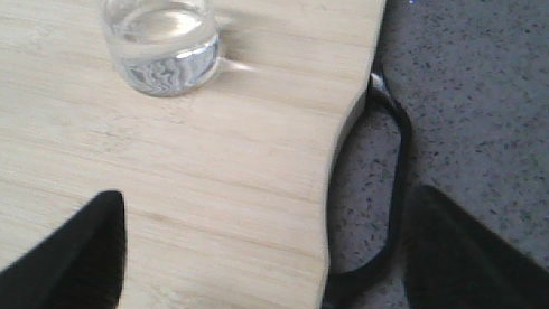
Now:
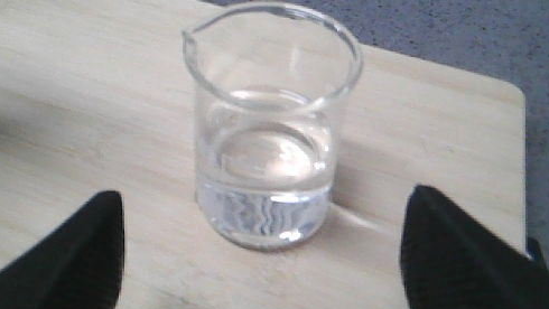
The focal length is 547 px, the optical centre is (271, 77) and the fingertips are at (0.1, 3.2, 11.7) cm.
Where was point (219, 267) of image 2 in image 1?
[135, 110]
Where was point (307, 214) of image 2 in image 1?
[199, 65]
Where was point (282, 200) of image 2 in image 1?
[176, 57]
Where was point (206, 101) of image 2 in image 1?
out of view
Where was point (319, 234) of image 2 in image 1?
[211, 80]
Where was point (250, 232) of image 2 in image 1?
[157, 84]
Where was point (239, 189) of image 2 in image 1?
[143, 55]
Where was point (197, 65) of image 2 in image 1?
out of view
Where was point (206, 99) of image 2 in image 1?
out of view
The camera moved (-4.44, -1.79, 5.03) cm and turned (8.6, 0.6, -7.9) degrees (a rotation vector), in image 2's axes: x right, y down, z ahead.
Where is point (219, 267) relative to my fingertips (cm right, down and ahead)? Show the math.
Same point in image 1: (135, 110)
Lens distortion: small
Corrected for the turn = (135, 110) rotated by (-8.6, -0.6, 7.9) degrees = (117, 174)
Parallax in x = 117 − 219 = -102 px
Pixels from centre = 117 − 271 = -154 px
Depth = (focal length × move right − pixels from centre × move ahead) / parallax = (547 × (-4.44) − (-154) × 5.03) / (-102) = (-2428.68 − (-774.62)) / (-102) = -1654.06 / (-102) = 16.2 cm
Right of the camera = (x − centre x) × depth / focal length = (219 − 271) × 16.2 / 547 = -1.5 cm
Down from the camera = (y − centre y) × depth / focal length = (267 − 77) × 16.2 / 547 = 5.6 cm
Offset = (right, down, depth) − fingertips = (-1.5, 5.6, 16.2) − (0.1, 3.2, 11.7) = (-1.6, 2.4, 4.5) cm
Between the fingers? no
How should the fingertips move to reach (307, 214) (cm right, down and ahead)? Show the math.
Same point in image 1: (199, 65)
Lens distortion: small
Corrected for the turn = (199, 65) rotated by (-8.6, -0.6, 7.9) degrees = (189, 137)
Parallax in x = 189 − 307 = -118 px
Pixels from centre = 189 − 271 = -82 px
Depth = (focal length × move right − pixels from centre × move ahead) / parallax = (547 × (-4.44) − (-82) × 5.03) / (-118) = (-2428.68 − (-412.46)) / (-118) = -2016.22 / (-118) = 17.1 cm
Right of the camera = (x − centre x) × depth / focal length = (307 − 271) × 17.1 / 547 = 1.1 cm
Down from the camera = (y − centre y) × depth / focal length = (214 − 77) × 17.1 / 547 = 4.3 cm
Offset = (right, down, depth) − fingertips = (1.1, 4.3, 17.1) − (0.1, 3.2, 11.7) = (1.0, 1.1, 5.4) cm
Between the fingers? no
